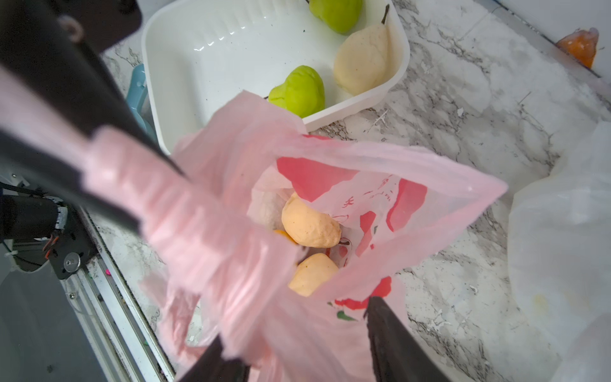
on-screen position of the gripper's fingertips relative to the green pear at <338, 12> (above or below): below
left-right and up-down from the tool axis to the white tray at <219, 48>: left by 6in and up by 5in
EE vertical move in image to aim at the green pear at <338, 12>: up
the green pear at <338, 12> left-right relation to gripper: right
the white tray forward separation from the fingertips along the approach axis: 15in
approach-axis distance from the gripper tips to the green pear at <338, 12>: 13in
